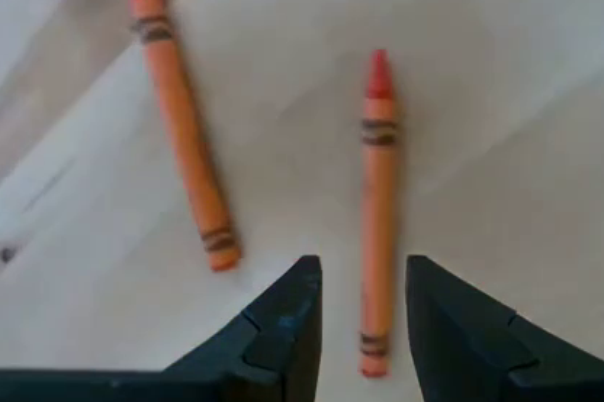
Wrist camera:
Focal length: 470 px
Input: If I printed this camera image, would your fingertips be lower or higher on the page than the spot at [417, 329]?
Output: Higher
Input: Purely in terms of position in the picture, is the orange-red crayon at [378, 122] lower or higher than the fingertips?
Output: Higher
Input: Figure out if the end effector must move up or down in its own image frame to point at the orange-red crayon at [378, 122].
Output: Up
